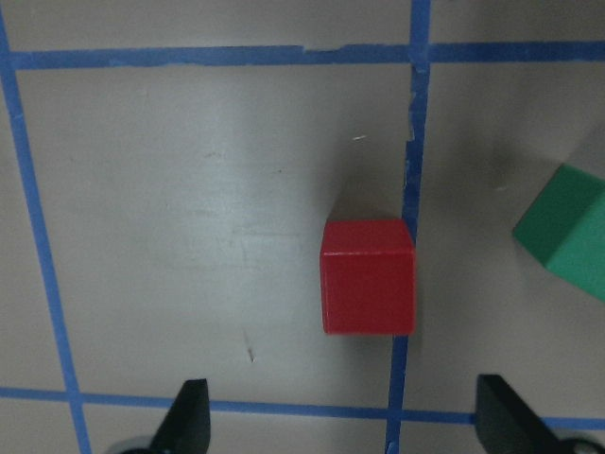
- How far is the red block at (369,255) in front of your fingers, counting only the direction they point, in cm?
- about 6cm
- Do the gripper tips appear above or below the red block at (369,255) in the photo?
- below
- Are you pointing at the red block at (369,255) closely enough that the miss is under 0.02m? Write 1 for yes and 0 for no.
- 0
